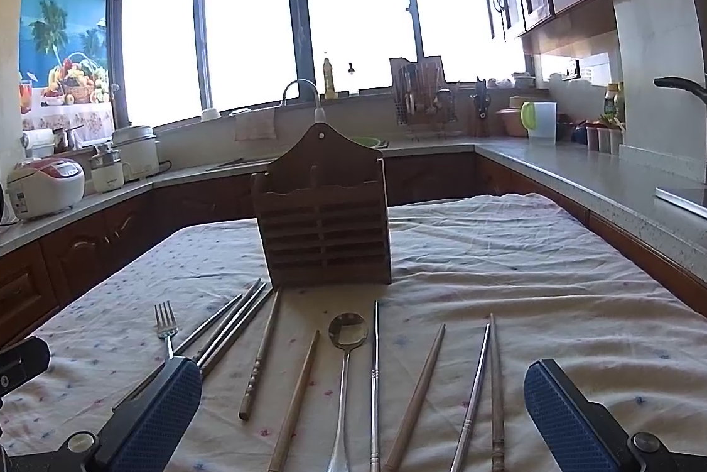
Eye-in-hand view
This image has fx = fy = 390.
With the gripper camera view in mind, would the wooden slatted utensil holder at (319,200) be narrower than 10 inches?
Yep
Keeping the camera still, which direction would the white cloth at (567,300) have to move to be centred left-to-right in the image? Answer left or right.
Left
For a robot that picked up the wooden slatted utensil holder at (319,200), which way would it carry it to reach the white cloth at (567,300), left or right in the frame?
Right
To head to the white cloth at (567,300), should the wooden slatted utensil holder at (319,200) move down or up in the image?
Down
